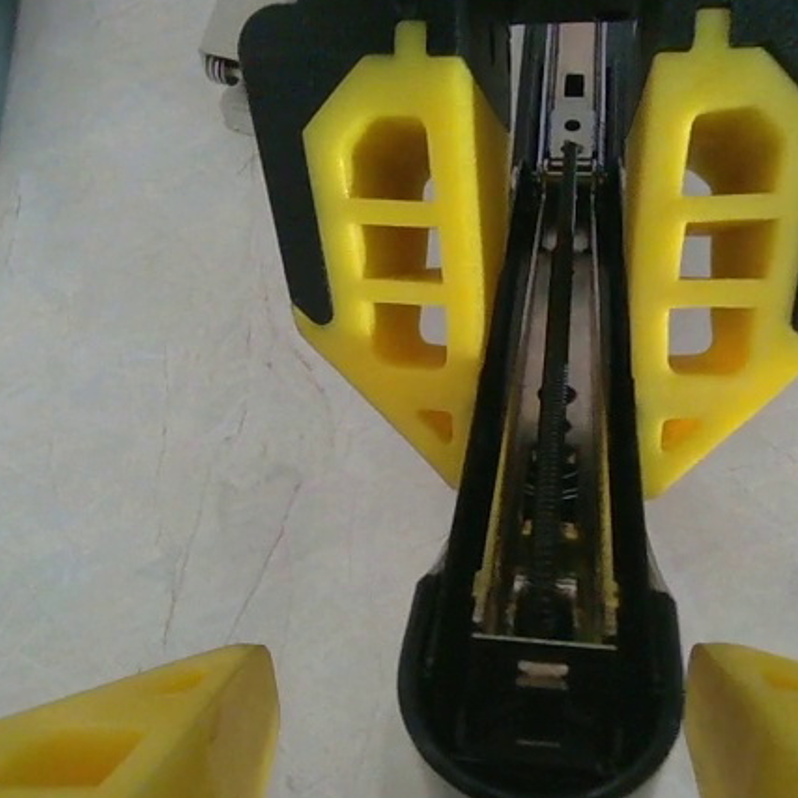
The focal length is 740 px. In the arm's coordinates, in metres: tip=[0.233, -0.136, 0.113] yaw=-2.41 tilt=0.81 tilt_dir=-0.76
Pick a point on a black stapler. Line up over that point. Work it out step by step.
Black stapler: at (542, 705)
Spot straight below the gripper: (481, 685)
Error right in the image ≈ 0.008 m
Error up in the image ≈ -0.002 m
Image right, in the arm's axes = (cos(yaw), sin(yaw)) = (cos(-2.41), sin(-2.41)) = (-0.744, -0.668)
Image up, in the arm's axes = (-sin(yaw), cos(yaw)) = (0.668, -0.744)
Move = error right * image right + error up * image up = 0.008 * (-0.744, -0.668) + (-0.002) * (0.668, -0.744) = (-0.007, -0.004) m
Goal = tip + move = (0.233, -0.136) + (-0.007, -0.004) = (0.226, -0.140) m
Length of the move = sqrt((-0.007)^2 + (-0.004)^2) = 0.008 m
Lined up before the move (within 0.02 m)? 0.008 < 0.02, so yes
